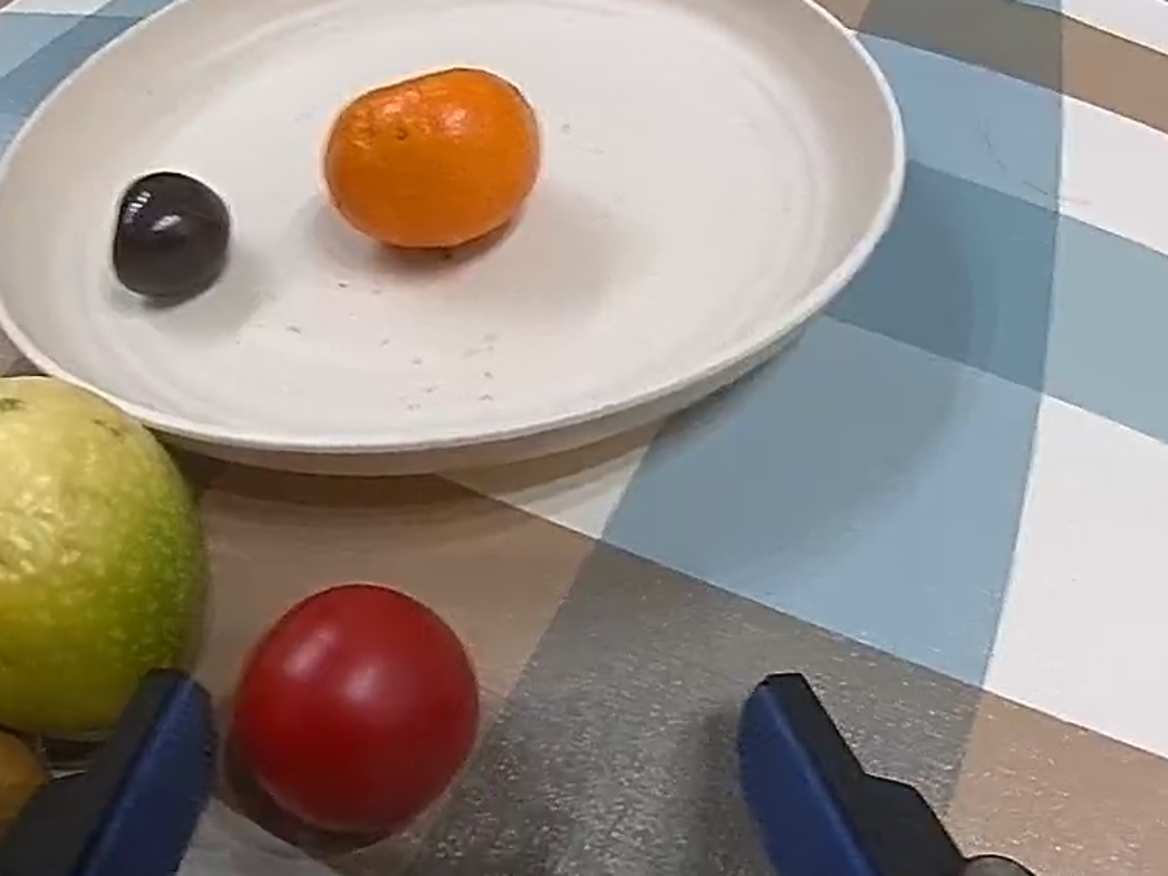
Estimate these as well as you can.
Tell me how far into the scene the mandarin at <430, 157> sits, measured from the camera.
16.3 cm
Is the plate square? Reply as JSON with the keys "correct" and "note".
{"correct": false, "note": "The plate is rounded, not square."}
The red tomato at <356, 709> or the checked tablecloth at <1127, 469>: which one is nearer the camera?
the red tomato
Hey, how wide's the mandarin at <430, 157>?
4.2 cm
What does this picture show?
A gripper's two jaws are open above a checked surface with several round, fruit-like items, two of them on a pale plate.
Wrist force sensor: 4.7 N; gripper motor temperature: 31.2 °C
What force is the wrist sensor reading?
4.7 N
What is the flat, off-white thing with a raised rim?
It is a plate.
